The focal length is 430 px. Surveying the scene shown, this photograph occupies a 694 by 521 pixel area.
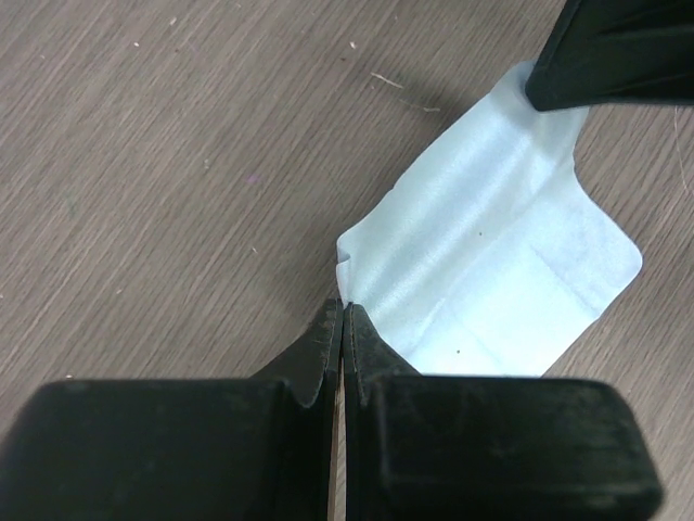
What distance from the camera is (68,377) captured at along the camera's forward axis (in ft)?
0.64

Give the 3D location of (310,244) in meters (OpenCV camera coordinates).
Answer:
(-0.017, -0.008, 0.202)

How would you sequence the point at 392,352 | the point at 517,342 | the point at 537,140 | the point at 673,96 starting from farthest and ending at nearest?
the point at 517,342
the point at 537,140
the point at 673,96
the point at 392,352

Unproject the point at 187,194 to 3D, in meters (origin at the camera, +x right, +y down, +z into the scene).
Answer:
(-0.077, -0.032, 0.203)

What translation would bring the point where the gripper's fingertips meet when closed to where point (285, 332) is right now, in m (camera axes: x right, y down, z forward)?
(-0.026, 0.016, 0.048)

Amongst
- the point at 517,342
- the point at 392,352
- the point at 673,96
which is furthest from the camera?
the point at 517,342

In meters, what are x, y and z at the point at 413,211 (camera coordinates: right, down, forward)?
(0.024, -0.019, 0.157)

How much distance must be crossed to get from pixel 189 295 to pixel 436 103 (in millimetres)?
151

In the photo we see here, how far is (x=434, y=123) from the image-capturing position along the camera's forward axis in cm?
20.9

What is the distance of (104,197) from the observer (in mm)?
203

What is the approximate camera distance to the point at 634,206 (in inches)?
8.12

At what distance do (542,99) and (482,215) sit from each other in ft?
0.15

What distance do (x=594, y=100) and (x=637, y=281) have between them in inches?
4.20

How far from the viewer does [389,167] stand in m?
0.21

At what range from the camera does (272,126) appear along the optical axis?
20.7 cm

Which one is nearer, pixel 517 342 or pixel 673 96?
pixel 673 96

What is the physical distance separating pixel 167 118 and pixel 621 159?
8.84 inches

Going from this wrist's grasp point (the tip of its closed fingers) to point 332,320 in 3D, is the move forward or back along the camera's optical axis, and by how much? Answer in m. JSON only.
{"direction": "back", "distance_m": 0.028}

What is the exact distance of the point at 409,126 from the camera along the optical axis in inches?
8.21

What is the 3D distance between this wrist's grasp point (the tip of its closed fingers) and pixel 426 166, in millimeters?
61

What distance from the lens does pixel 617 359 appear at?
0.20m

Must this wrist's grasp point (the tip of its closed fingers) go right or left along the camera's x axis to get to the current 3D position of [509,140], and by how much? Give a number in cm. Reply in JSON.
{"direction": "right", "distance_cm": 6.3}

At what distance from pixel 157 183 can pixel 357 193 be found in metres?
0.10

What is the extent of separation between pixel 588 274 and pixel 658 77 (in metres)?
0.10

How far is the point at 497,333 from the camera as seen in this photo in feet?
0.65

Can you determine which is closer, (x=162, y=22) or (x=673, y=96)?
(x=673, y=96)
